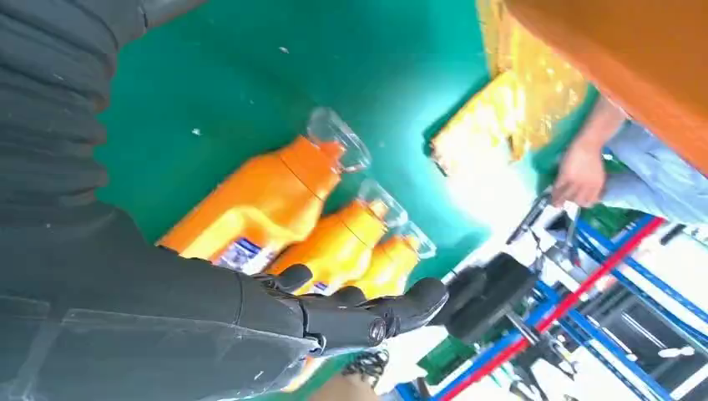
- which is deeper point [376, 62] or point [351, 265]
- point [351, 265]
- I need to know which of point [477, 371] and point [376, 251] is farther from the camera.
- point [477, 371]
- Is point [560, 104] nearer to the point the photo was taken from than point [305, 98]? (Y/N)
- N
